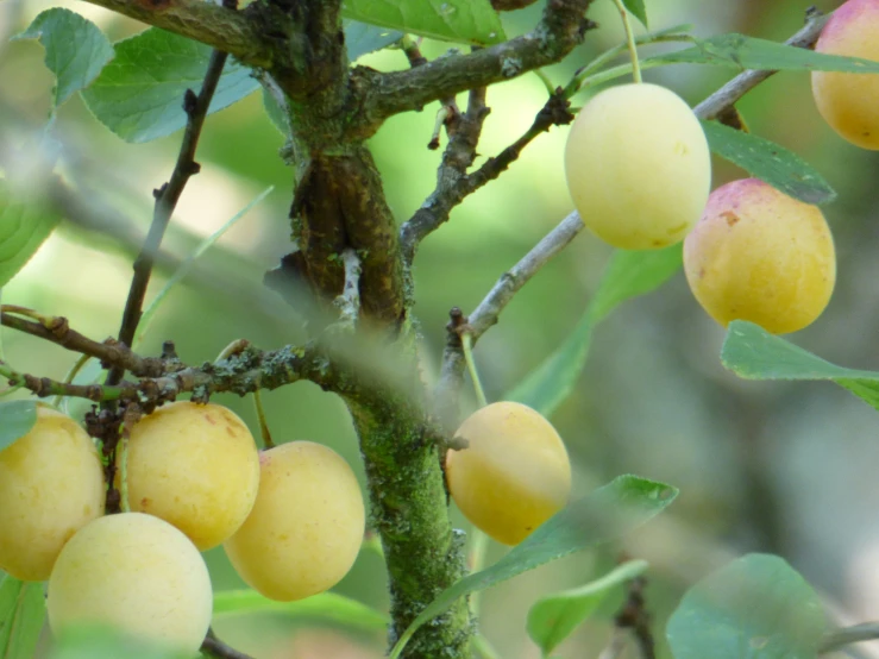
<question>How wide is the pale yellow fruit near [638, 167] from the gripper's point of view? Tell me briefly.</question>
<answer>Just about 27 mm.</answer>
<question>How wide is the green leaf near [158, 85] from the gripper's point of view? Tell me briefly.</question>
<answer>Just about 23 mm.</answer>
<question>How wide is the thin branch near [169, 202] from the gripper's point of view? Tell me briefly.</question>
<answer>Just about 4 mm.</answer>
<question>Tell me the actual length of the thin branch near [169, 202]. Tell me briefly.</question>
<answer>63 mm or so.</answer>
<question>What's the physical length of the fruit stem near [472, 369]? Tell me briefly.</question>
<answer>Estimated 16 mm.</answer>
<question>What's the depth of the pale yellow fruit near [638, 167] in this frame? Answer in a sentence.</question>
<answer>The pale yellow fruit near [638, 167] sits about 274 mm away.</answer>
